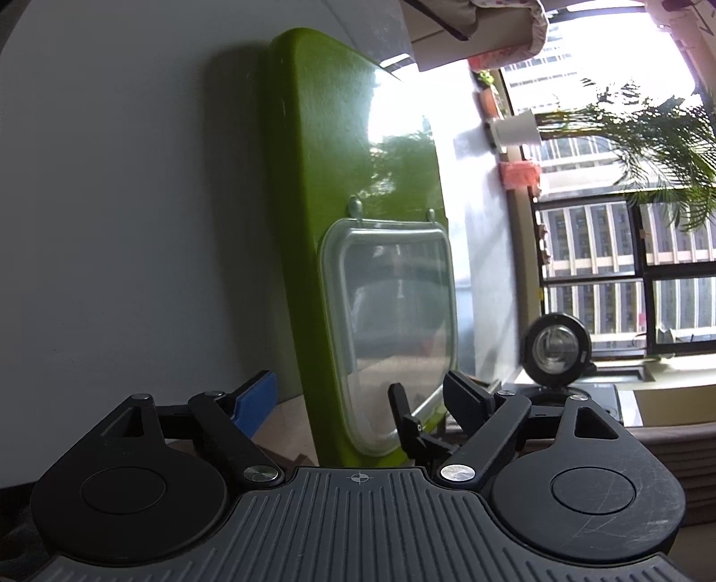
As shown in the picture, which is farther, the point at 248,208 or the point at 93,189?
the point at 248,208

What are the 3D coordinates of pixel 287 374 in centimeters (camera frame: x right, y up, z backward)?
(-4.1, -4.5, -18.9)

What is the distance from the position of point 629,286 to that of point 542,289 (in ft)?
2.595

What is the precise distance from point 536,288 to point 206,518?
107.71 inches

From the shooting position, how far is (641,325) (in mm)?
1955

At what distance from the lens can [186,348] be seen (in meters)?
0.140

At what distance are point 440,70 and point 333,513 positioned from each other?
7.119 ft

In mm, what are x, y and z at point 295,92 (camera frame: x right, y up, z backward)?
(-32, 105, -148)

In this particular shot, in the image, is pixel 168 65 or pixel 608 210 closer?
pixel 168 65

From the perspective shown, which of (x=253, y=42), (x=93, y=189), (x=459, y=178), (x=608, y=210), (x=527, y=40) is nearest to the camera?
(x=93, y=189)

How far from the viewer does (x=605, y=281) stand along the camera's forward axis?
215.0 centimetres

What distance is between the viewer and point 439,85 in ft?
5.186

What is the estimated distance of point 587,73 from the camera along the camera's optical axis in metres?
2.017

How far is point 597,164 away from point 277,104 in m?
2.840

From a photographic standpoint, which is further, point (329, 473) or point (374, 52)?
point (374, 52)

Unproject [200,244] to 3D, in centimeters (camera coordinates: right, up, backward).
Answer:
(-7.6, 2.5, -14.9)

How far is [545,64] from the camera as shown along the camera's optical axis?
2276 mm

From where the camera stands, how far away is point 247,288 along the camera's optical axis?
170 mm

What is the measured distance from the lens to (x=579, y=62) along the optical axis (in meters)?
2.045

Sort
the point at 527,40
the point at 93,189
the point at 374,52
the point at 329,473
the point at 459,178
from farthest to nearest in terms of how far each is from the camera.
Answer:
the point at 459,178, the point at 527,40, the point at 374,52, the point at 93,189, the point at 329,473

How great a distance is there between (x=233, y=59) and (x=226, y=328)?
0.539 feet

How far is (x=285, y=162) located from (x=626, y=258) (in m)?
2.854

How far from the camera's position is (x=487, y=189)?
205.0 centimetres
